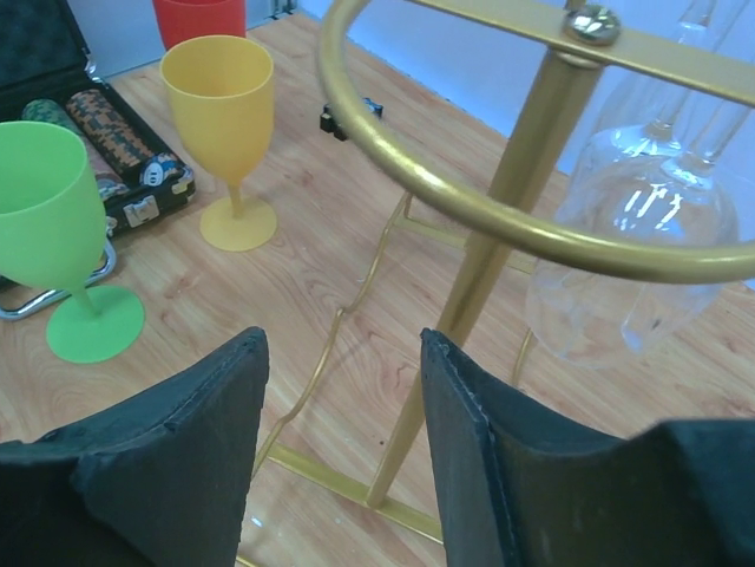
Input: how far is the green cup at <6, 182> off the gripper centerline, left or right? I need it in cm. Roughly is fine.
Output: It comes to 22 centimeters left.
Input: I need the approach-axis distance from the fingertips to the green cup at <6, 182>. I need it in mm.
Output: The green cup at <6, 182> is 169 millimeters ahead.
